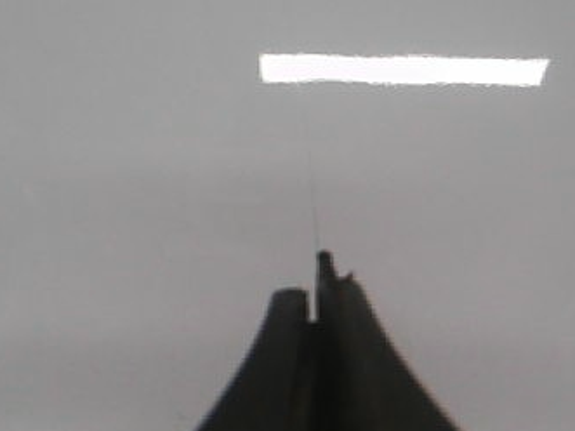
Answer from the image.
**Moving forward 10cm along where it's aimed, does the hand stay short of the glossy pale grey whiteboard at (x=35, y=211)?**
Yes.

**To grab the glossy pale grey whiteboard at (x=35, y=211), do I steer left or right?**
Confirmed: left.

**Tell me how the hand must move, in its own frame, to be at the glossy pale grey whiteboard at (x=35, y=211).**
You'd move 10.6cm to the left, 7.6cm down and 19.2cm forward.

